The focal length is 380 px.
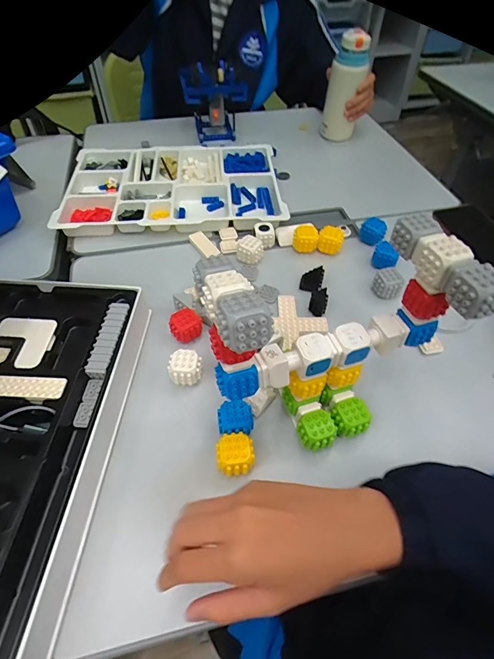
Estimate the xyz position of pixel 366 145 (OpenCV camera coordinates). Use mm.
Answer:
(273, -421, 875)

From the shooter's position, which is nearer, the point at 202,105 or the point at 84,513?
the point at 84,513

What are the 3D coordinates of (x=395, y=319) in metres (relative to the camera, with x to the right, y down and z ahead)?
(0.147, -0.010, 0.379)

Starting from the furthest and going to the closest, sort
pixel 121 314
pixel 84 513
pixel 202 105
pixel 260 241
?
pixel 202 105 → pixel 260 241 → pixel 121 314 → pixel 84 513

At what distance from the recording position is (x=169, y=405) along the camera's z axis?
0.444m

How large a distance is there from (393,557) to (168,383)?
294 millimetres

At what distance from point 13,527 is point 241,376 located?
0.227 metres

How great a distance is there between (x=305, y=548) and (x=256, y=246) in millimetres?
420

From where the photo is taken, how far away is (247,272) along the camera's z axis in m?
0.571

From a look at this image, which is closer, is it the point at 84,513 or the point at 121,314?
the point at 84,513

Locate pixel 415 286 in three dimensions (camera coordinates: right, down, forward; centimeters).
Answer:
(15.3, -3.9, 34.8)

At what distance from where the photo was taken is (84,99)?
6.056 ft

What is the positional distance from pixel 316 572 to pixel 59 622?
0.231 meters

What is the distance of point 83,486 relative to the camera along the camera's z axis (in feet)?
1.231

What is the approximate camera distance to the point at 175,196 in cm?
67.3

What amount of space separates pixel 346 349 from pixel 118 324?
0.867ft

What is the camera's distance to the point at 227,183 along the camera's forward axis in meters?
0.684

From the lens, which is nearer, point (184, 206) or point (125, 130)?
point (184, 206)

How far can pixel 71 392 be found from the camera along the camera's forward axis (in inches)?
15.93

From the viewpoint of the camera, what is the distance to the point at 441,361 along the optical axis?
1.603ft

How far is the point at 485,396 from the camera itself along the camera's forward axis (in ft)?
1.545

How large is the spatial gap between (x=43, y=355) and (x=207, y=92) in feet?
2.068

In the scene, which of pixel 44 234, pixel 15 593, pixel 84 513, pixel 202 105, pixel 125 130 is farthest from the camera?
pixel 125 130
